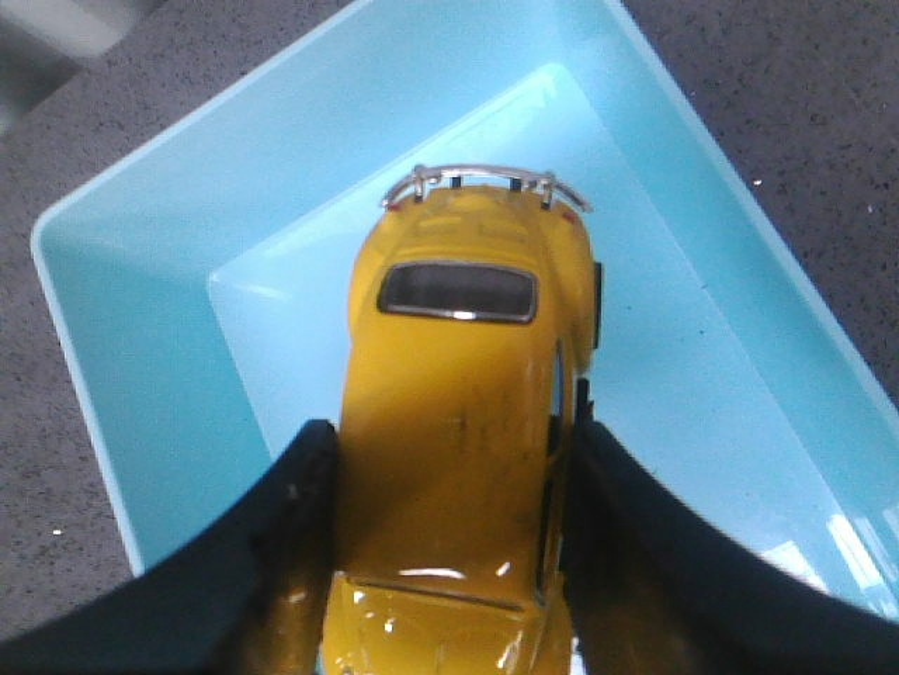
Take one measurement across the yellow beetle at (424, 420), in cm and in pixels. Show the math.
Actual size ≈ 3.5 cm
Edges: (341, 414), (570, 433)
Size in pixels = √((570 − 341)² + (433 − 414)²) = 230 px
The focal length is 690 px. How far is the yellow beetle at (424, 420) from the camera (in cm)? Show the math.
Depth = focal length × actual size / size in pixels = 690 × 3.5 / 230 = 10.5 cm
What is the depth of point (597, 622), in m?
0.09
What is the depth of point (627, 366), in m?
0.31
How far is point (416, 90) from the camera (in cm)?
30.6
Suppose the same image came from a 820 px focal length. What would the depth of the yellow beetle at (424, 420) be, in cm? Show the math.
Depth = focal length × actual size / size in pixels = 820 × 3.5 / 230 = 12.5 cm
